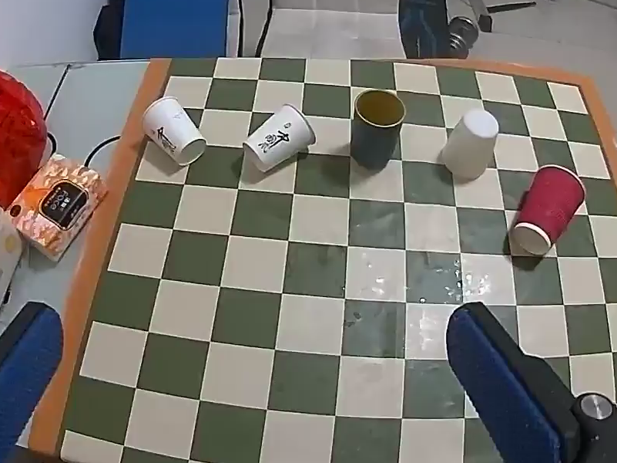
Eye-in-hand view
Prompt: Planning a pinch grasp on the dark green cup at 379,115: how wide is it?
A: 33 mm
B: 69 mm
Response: B: 69 mm

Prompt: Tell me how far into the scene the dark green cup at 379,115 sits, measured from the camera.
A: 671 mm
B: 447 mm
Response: A: 671 mm

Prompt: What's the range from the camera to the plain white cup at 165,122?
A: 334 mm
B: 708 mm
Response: B: 708 mm

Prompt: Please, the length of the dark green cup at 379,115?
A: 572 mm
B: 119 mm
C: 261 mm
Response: B: 119 mm

